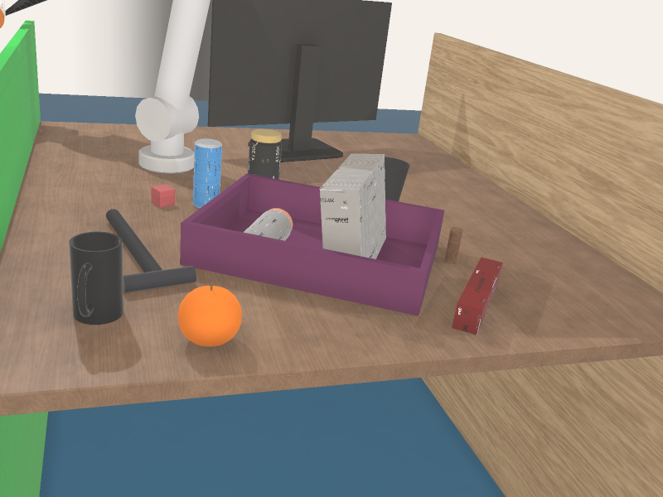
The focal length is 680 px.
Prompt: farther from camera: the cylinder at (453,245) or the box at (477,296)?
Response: cylinder

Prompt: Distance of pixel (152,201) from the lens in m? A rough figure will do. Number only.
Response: 1.4

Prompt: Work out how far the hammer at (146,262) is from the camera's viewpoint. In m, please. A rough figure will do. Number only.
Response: 1.1

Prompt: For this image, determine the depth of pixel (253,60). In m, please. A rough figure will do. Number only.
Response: 1.6

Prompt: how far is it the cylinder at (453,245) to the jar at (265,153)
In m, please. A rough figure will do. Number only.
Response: 0.4

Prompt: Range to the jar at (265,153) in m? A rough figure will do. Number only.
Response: 1.4

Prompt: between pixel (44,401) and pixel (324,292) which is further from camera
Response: pixel (324,292)

